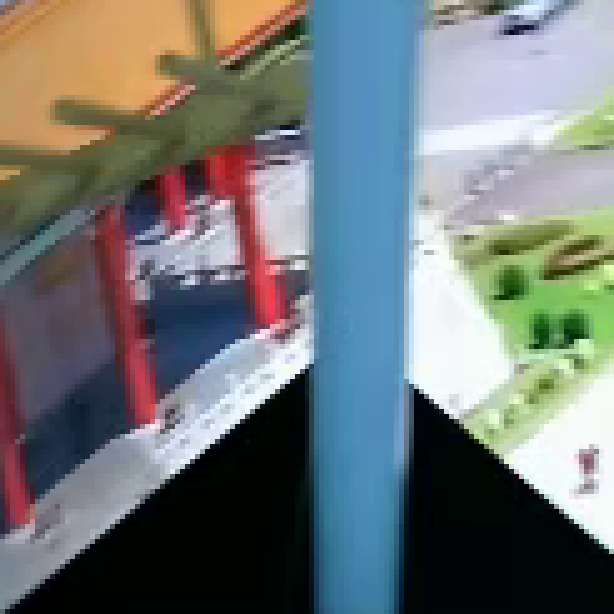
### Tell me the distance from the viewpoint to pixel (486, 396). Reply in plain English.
Looks like 418 mm.

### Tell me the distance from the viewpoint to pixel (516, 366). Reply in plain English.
Looks like 413 mm.

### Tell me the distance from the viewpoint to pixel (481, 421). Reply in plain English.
Looks like 419 mm.

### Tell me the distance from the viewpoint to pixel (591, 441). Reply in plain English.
Looks like 406 mm.

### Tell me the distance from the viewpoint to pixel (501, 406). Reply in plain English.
Looks like 416 mm.

